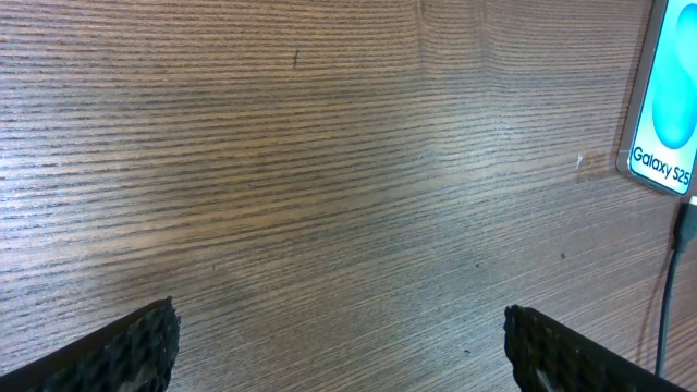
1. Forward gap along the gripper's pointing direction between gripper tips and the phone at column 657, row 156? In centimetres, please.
14.0
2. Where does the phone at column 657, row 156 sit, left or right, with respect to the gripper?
right
